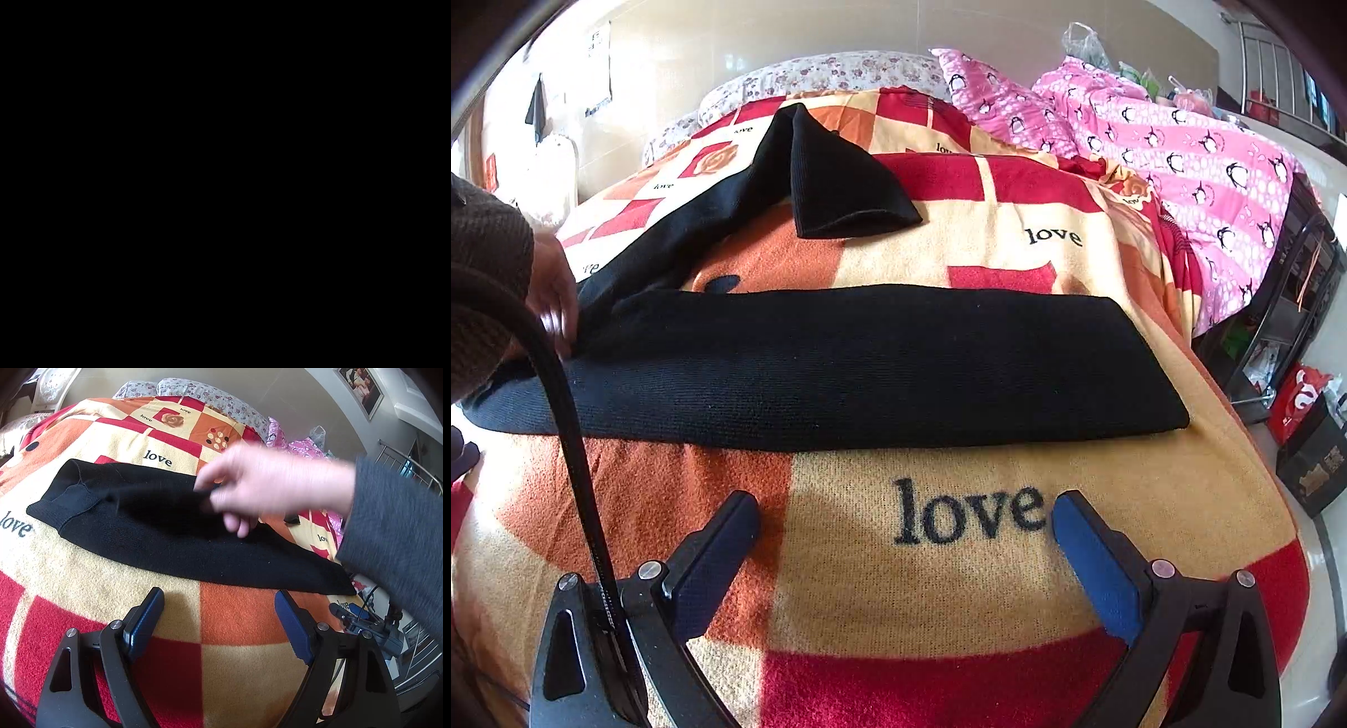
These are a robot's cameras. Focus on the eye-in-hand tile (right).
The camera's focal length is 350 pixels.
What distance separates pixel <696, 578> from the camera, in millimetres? roughly 66 millimetres
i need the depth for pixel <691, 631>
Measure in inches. roughly 2.2 inches
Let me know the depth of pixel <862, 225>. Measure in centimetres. roughly 26.4 centimetres
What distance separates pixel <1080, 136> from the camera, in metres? roughly 0.737 metres
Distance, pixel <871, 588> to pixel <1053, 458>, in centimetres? roughly 8.4 centimetres
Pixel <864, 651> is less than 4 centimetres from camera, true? no
